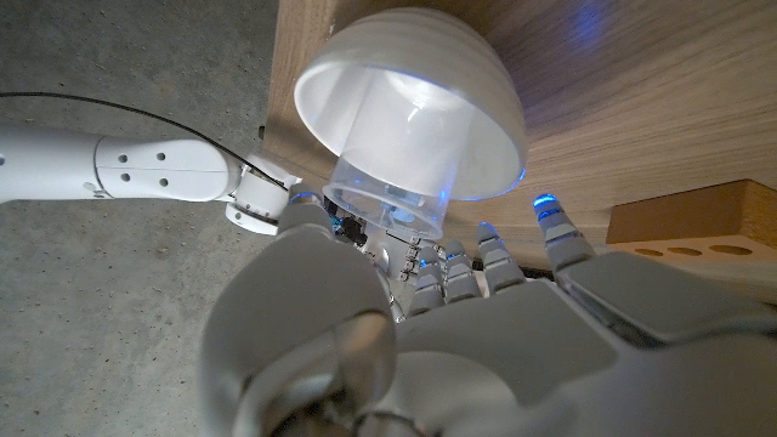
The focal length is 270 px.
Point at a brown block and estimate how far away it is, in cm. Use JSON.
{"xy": [710, 223], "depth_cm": 19.5}
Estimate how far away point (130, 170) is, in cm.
32.3
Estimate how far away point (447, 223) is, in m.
0.58
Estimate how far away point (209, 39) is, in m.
0.66
